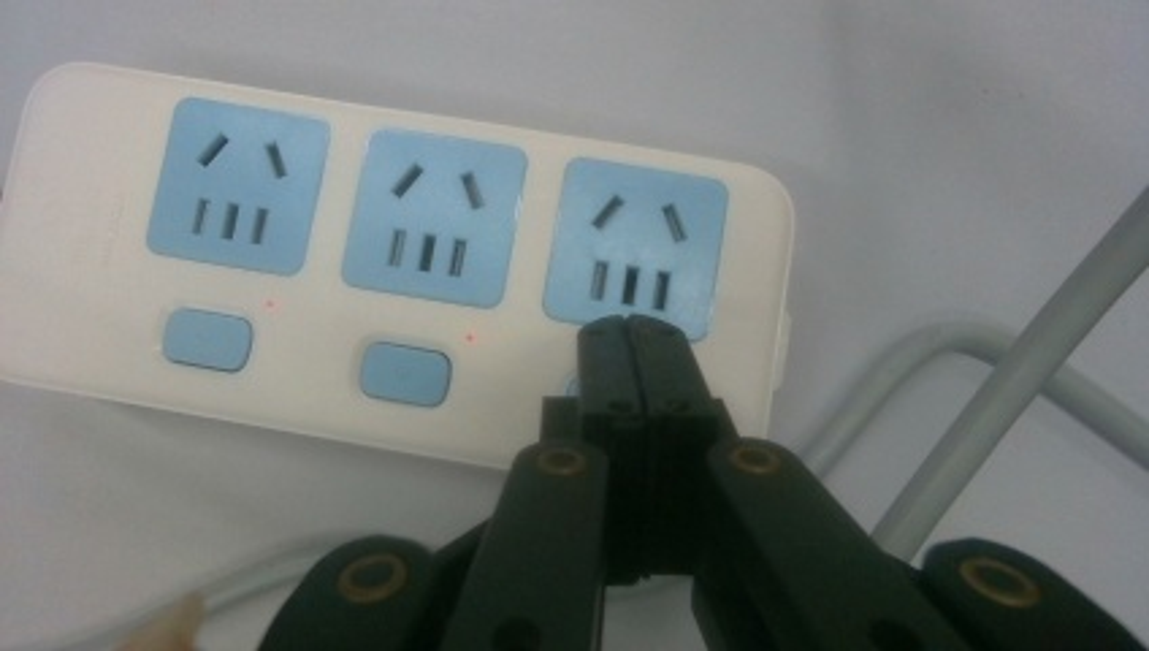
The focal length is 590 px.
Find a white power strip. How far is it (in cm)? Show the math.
Location: (407, 394)
Edge pixels: (367, 444), (417, 114)
Apparent size = √((417 - 367)² + (444 - 114)²) = 334 px
Physical size ≈ 6.9 cm
Distance from the camera = focal length · physical size / apparent size = 590 · 6.9 / 334 = 12.2 cm
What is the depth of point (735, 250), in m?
0.120
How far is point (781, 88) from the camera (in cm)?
15.3
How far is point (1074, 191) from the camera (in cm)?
15.0
